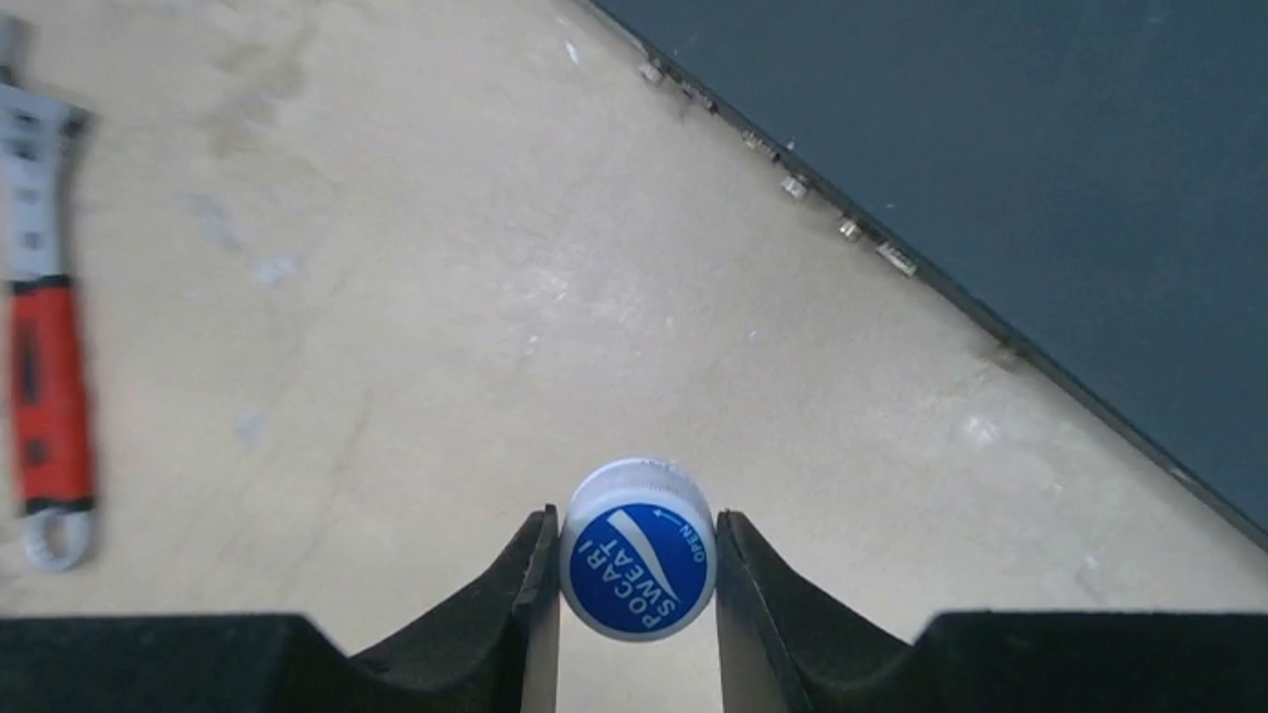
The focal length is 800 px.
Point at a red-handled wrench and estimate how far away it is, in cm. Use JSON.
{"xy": [28, 123], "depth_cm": 36.1}
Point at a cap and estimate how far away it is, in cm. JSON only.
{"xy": [637, 540], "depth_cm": 12.5}
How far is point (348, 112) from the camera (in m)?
0.34
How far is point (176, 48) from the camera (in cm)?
36.0
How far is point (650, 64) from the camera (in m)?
0.30
